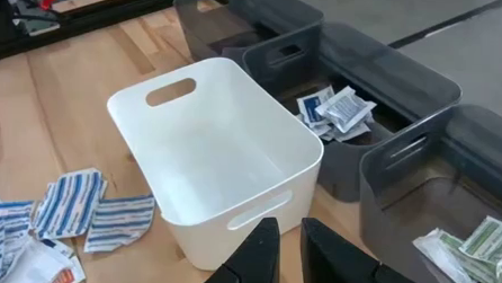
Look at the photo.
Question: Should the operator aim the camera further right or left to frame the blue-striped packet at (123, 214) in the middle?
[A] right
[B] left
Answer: B

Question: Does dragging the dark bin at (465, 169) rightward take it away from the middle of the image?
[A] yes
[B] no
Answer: A

